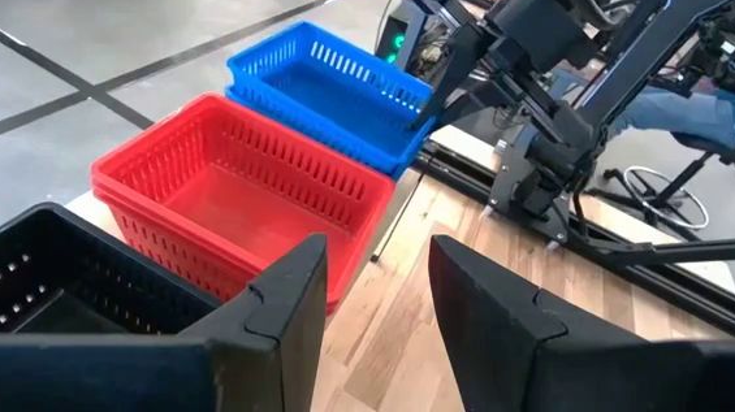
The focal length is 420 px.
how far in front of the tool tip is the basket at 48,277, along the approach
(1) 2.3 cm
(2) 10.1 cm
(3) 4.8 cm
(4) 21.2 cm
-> 2
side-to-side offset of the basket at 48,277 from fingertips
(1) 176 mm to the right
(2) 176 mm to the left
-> 2
